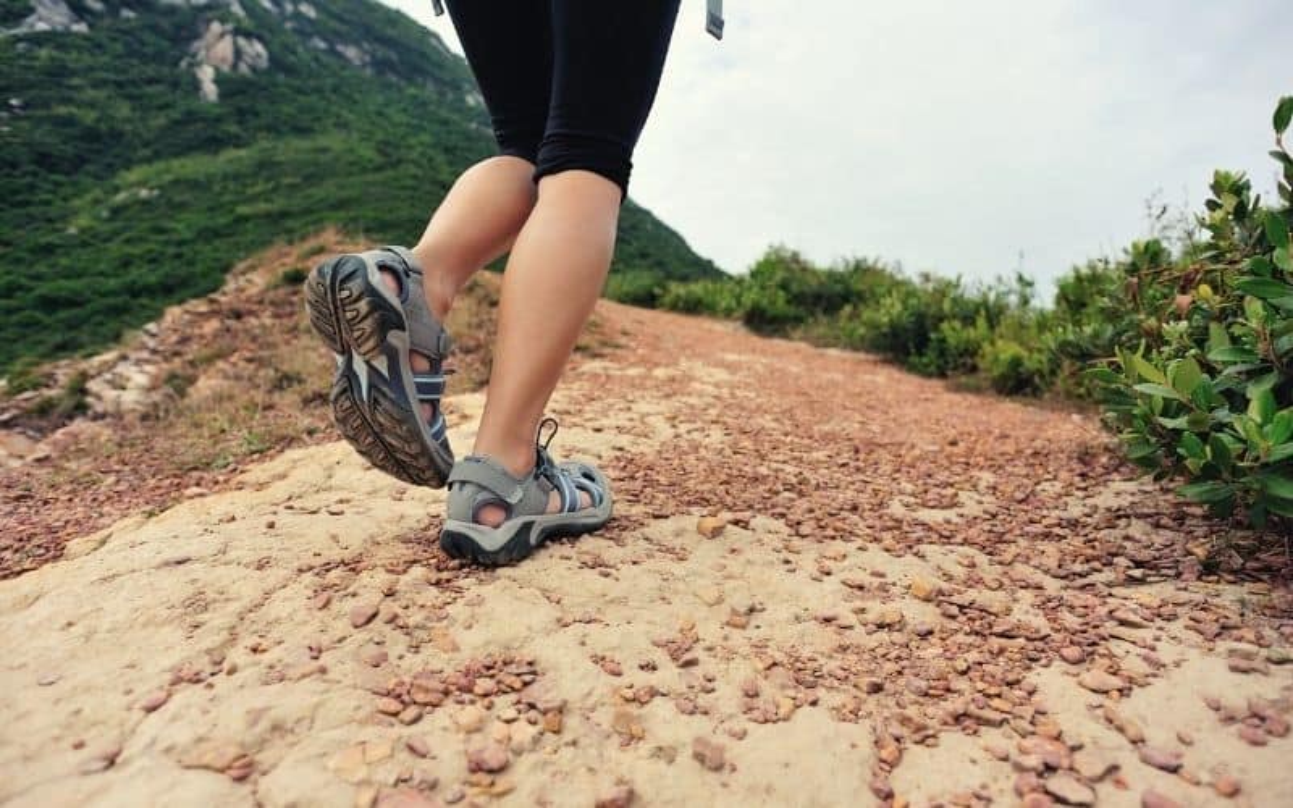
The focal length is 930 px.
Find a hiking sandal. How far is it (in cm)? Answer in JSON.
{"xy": [383, 362], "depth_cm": 89.0}
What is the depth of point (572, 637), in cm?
79.5
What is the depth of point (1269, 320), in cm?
92.5
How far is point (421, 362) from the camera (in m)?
0.925
